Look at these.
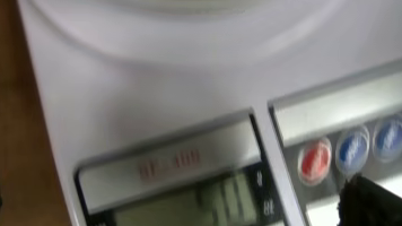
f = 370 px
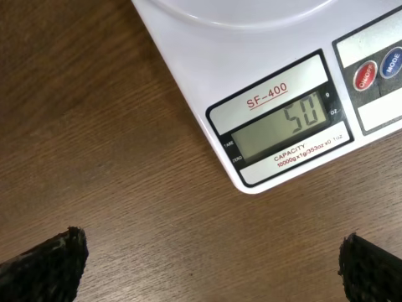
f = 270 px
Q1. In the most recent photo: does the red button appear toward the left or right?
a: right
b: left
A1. a: right

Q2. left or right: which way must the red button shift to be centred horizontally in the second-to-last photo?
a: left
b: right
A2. a: left

